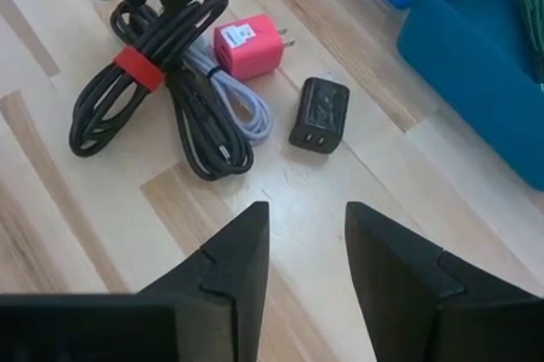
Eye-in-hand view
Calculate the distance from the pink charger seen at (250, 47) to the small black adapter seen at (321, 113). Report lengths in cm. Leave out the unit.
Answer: 6.5
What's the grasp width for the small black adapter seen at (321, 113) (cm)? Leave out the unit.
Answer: 3.0
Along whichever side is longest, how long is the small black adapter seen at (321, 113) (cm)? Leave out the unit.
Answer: 4.8
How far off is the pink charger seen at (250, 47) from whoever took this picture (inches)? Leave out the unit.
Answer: 10.2
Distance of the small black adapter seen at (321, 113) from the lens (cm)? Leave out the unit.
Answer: 24.8
